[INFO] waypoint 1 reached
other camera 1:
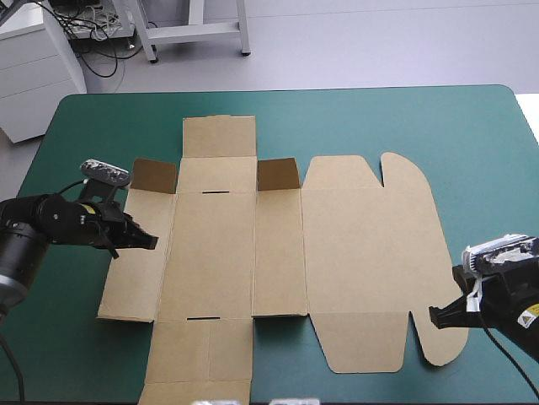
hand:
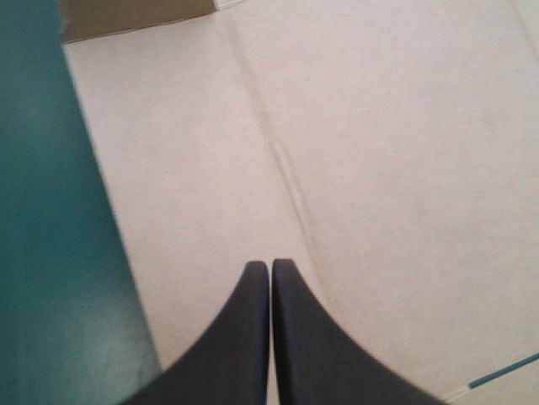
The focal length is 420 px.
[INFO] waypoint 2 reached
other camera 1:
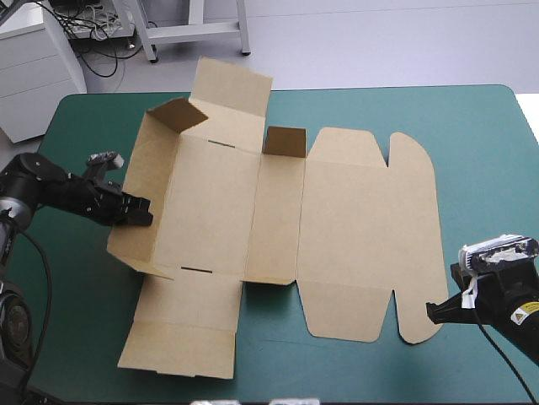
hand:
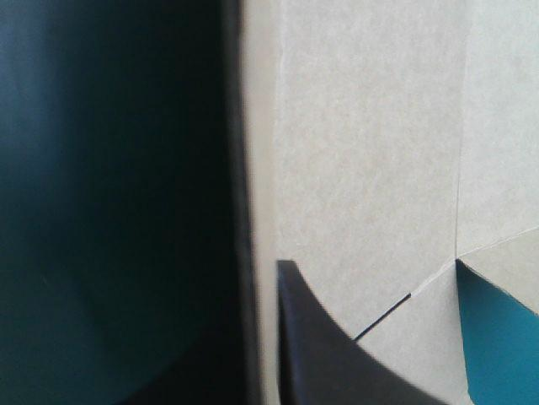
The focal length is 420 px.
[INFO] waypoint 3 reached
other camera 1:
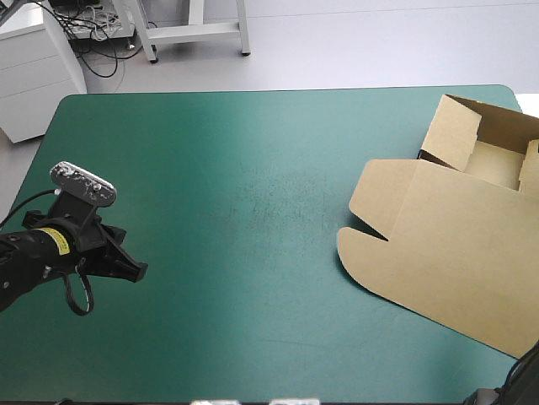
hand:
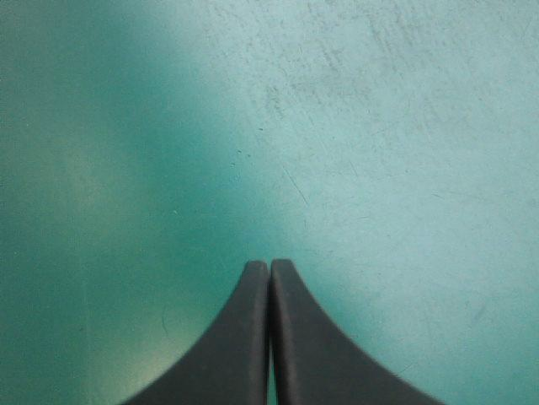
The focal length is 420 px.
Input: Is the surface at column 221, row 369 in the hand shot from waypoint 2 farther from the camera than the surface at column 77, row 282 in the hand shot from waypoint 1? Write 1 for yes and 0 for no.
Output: 0
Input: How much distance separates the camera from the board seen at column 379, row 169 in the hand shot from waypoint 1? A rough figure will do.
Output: 27 cm
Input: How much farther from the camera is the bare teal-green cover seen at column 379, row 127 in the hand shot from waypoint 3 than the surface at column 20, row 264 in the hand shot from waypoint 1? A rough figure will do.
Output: 11 cm
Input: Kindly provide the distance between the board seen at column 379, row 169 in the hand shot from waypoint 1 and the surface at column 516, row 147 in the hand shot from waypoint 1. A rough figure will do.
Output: 9 cm
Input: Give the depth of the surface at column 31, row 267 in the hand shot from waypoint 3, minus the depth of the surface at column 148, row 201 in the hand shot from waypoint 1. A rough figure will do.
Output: 13 cm
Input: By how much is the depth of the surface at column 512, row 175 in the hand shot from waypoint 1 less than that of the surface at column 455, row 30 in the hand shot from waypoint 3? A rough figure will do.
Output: 13 cm
